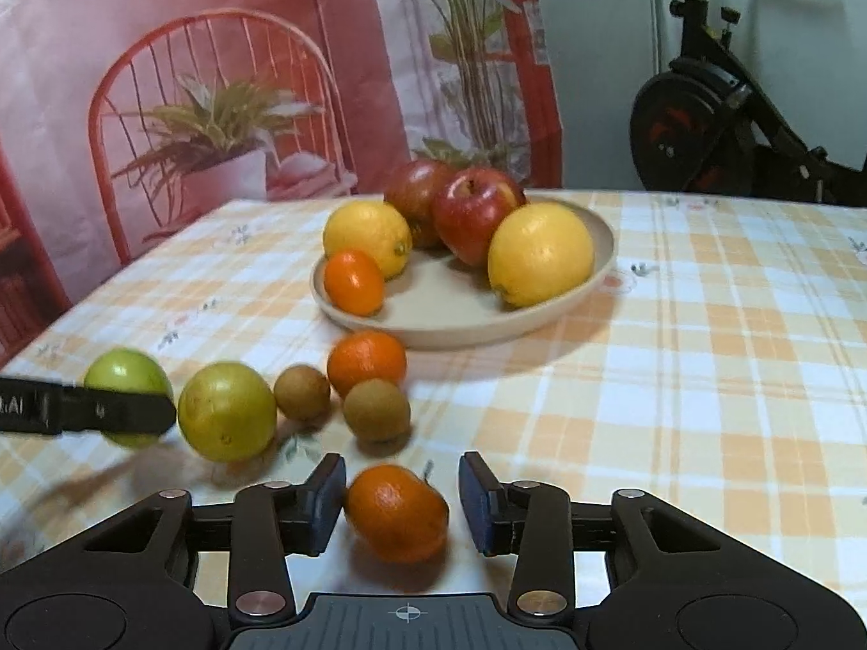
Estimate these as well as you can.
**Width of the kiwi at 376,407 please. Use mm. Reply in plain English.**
Looks like 27 millimetres.

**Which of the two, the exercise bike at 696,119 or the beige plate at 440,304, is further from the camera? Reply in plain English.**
The exercise bike, by depth.

